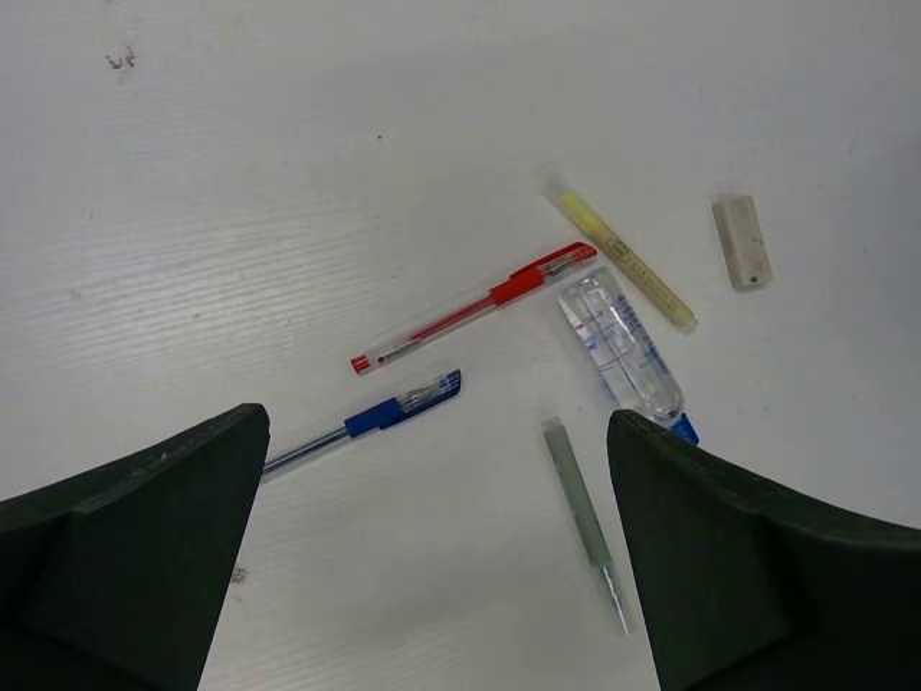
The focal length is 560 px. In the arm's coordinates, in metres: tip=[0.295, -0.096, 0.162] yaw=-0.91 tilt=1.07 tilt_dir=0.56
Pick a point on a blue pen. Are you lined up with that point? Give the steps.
Blue pen: pixel (382, 418)
Spot straight below the gripper: (393, 435)
Offset right in the picture ≈ -0.006 m
Offset up in the picture ≈ 0.009 m
Picture right, in the arm's axes = (cos(yaw), sin(yaw)) = (cos(-0.91), sin(-0.91)) = (0.614, -0.790)
Picture up, in the arm's axes = (-sin(yaw), cos(yaw)) = (0.790, 0.614)
Move = offset right × picture right + offset up × picture up = -0.006 × (0.614, -0.790) + 0.009 × (0.790, 0.614) = (0.003, 0.010) m
Target = tip + move = (0.295, -0.096) + (0.003, 0.010) = (0.298, -0.086) m
Distance to move = √(0.003² + 0.010²) = 0.010 m
Lined up (within 0.02 m)? 0.010 < 0.02, so yes
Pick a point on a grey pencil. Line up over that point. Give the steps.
Grey pencil: pixel (583, 511)
Spot straight below the gripper: (393, 435)
Offset right in the picture ≈ 0.102 m
Offset up in the picture ≈ -0.040 m
Picture right, in the arm's axes = (cos(yaw), sin(yaw)) = (cos(-0.91), sin(-0.91)) = (0.614, -0.790)
Picture up, in the arm's axes = (-sin(yaw), cos(yaw)) = (0.790, 0.614)
Move = offset right × picture right + offset up × picture up = 0.102 × (0.614, -0.790) + (-0.040) × (0.790, 0.614) = (0.031, -0.105) m
Target = tip + move = (0.295, -0.096) + (0.031, -0.105) = (0.326, -0.201) m
Distance to move = √(0.031² + (-0.105)²) = 0.109 m
Lined up already (within 0.02 m)? 0.109 ≥ 0.02, so no
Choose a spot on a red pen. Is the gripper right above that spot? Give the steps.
Red pen: pixel (474, 305)
Spot straight below the gripper: (393, 435)
Offset right in the picture ≈ 0.041 m
Offset up in the picture ≈ 0.069 m
Picture right, in the arm's axes = (cos(yaw), sin(yaw)) = (cos(-0.91), sin(-0.91)) = (0.614, -0.790)
Picture up, in the arm's axes = (-sin(yaw), cos(yaw)) = (0.790, 0.614)
Move = offset right × picture right + offset up × picture up = 0.041 × (0.614, -0.790) + 0.069 × (0.790, 0.614) = (0.080, 0.010) m
Target = tip + move = (0.295, -0.096) + (0.080, 0.010) = (0.375, -0.086) m
Distance to move = √(0.080² + 0.010²) = 0.081 m
Lined up (within 0.02 m)? 0.081 ≥ 0.02, so no
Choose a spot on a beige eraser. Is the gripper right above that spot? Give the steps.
Beige eraser: pixel (741, 241)
Spot straight below the gripper: (393, 435)
Offset right in the picture ≈ 0.200 m
Offset up in the picture ≈ 0.114 m
Picture right, in the arm's axes = (cos(yaw), sin(yaw)) = (cos(-0.91), sin(-0.91)) = (0.614, -0.790)
Picture up, in the arm's axes = (-sin(yaw), cos(yaw)) = (0.790, 0.614)
Move = offset right × picture right + offset up × picture up = 0.200 × (0.614, -0.790) + 0.114 × (0.790, 0.614) = (0.213, -0.088) m
Target = tip + move = (0.295, -0.096) + (0.213, -0.088) = (0.508, -0.184) m
Distance to move = √(0.213² + (-0.088)²) = 0.230 m
Lined up (within 0.02 m)? 0.230 ≥ 0.02, so no
